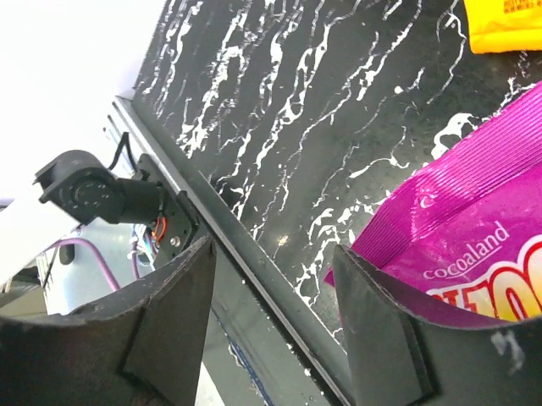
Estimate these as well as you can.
| fingertip distance (the orange bag at (x=503, y=25)) | 0.179 m |
